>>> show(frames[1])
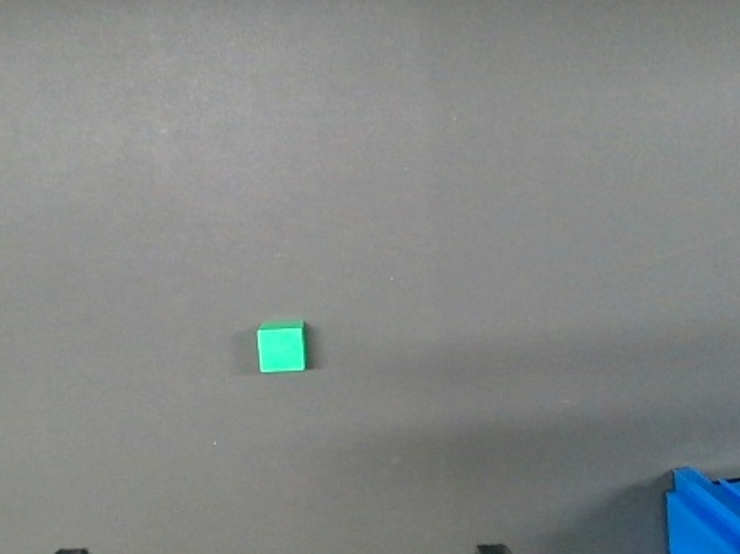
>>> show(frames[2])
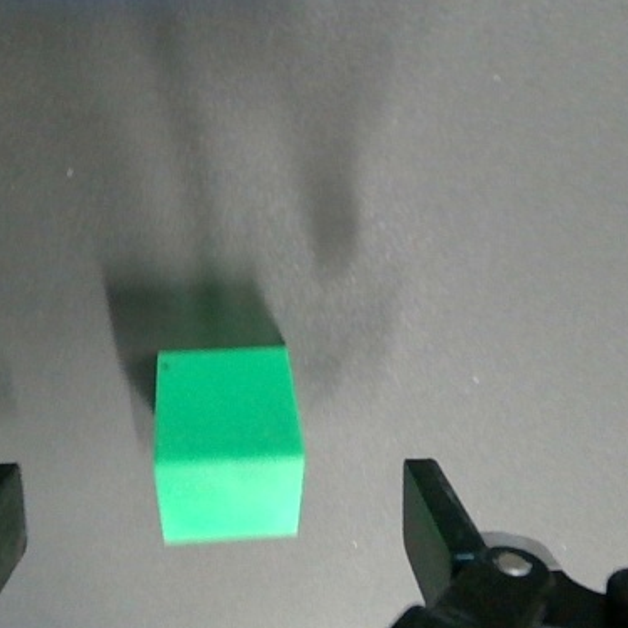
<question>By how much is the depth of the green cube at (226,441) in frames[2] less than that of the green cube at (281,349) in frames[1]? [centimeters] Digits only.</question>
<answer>38.0</answer>
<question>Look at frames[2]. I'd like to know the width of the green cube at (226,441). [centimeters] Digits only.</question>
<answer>3.4</answer>
